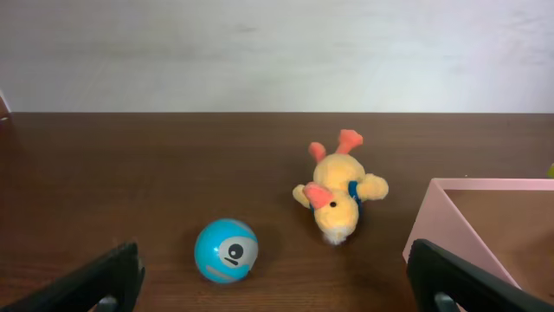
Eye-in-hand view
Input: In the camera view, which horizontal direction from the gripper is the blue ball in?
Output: left
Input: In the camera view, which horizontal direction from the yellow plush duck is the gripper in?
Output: left
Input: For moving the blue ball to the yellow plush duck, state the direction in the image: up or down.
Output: up
